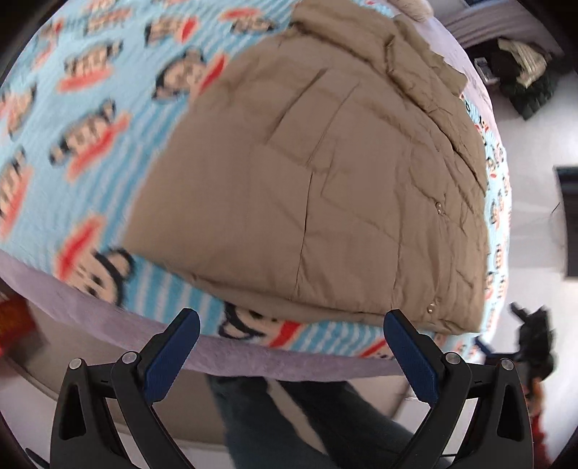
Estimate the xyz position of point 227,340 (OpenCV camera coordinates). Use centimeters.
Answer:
(-5.0, 7.4, 15.9)

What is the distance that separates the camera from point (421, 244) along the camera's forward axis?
19.7 cm

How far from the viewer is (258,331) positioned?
15.6 cm

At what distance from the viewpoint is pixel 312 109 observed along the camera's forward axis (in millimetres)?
166

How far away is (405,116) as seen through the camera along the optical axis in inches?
8.70

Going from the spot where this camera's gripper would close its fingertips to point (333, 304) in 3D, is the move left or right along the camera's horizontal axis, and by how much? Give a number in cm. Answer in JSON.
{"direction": "right", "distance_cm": 3.3}

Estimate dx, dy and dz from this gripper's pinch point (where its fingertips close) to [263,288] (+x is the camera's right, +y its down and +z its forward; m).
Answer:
(-0.018, -0.007, 0.013)

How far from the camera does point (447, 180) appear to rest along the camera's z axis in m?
0.248

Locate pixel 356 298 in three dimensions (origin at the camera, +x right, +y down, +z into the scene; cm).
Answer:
(5.2, 4.2, 16.9)

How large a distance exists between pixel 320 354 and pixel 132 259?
0.587 feet

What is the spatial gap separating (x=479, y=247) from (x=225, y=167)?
440 millimetres

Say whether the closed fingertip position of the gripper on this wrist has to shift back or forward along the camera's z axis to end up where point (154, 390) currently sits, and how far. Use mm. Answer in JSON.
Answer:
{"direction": "back", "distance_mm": 76}

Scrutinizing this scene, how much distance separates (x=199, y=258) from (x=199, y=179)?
48 millimetres

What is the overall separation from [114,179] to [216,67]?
0.145 m

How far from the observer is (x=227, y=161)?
0.133 meters

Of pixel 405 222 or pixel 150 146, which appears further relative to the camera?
pixel 405 222

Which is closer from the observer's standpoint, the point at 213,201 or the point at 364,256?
the point at 213,201

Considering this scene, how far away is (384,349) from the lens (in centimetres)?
21.0

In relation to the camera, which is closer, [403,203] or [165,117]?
[165,117]

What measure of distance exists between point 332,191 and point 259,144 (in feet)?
0.207

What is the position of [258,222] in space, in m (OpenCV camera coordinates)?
(-0.020, -0.015, 0.138)

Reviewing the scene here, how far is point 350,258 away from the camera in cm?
16.2

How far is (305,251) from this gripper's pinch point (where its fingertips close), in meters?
0.037

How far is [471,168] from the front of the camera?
319mm

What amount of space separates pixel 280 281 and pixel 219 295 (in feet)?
0.137
